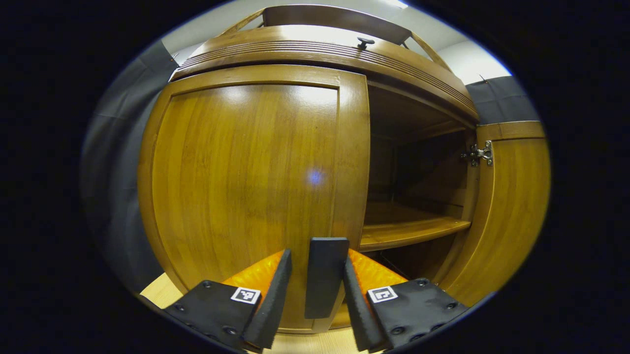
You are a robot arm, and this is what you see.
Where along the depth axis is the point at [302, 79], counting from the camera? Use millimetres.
about 134 mm

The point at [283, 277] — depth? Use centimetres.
about 9.4 cm

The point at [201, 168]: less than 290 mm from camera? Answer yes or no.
yes

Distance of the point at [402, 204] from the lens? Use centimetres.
about 43.1 cm

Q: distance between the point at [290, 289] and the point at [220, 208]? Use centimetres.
about 12.8 cm

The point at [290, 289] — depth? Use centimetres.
about 13.5 cm

